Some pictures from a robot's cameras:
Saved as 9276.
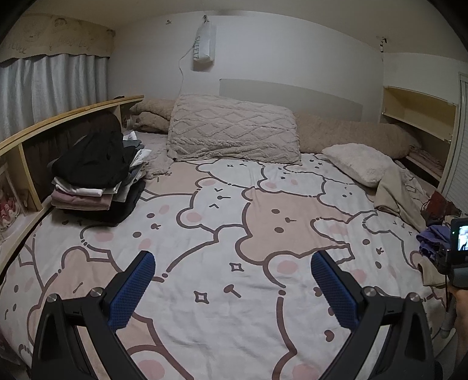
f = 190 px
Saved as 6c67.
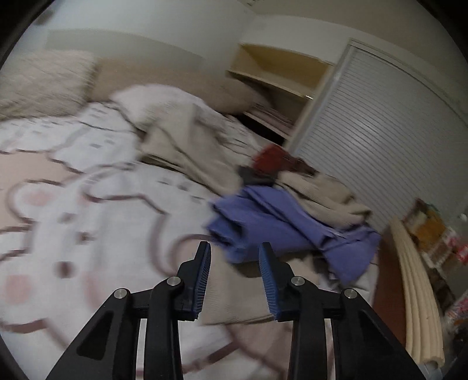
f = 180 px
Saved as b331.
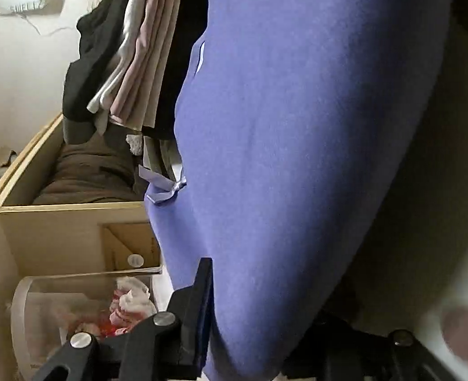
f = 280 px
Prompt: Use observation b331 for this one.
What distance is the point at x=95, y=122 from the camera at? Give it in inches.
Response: approximately 12.6 in

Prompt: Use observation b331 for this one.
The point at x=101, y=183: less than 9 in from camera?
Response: no

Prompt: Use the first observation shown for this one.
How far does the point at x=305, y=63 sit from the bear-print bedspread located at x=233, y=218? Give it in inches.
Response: approximately 48.1 in

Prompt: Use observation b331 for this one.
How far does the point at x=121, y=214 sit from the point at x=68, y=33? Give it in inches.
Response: approximately 44.0 in

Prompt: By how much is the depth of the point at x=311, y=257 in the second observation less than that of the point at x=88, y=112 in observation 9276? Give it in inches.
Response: 12.1 in

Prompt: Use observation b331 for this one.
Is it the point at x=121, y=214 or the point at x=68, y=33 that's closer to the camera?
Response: the point at x=121, y=214

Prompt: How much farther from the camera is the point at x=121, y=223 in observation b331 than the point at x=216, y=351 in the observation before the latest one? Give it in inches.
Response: 8.0 in

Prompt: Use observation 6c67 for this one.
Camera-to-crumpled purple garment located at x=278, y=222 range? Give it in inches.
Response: approximately 10.5 in

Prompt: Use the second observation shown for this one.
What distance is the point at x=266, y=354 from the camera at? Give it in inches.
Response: approximately 6.0 in

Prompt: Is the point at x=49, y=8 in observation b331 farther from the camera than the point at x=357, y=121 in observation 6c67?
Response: yes

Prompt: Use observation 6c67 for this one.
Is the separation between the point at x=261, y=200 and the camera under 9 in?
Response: no

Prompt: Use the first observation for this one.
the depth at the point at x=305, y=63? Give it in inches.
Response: approximately 40.1 in

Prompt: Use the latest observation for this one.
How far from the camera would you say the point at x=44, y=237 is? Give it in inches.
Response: approximately 11.9 in

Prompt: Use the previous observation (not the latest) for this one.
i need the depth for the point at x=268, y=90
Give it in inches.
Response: approximately 47.7 in

